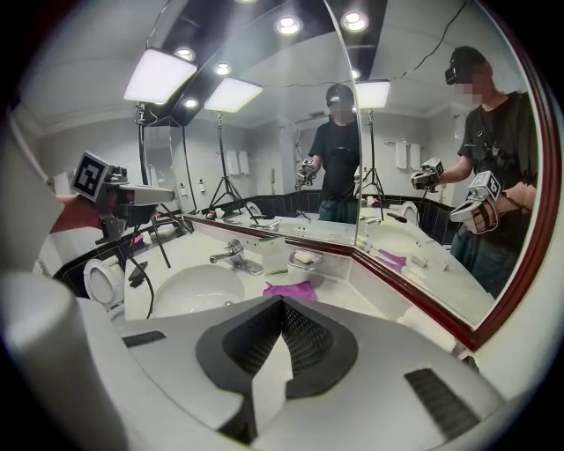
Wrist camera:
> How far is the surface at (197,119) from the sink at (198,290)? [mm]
Roughly 1986 millimeters.
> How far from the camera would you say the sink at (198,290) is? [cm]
About 53.8 centimeters.
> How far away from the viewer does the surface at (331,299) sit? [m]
0.355 meters, roughly.
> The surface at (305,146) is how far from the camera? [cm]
Somewhere near 220.6 centimeters.
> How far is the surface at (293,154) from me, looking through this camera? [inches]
86.3 inches or so.
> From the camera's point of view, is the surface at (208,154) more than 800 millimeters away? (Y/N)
Y.
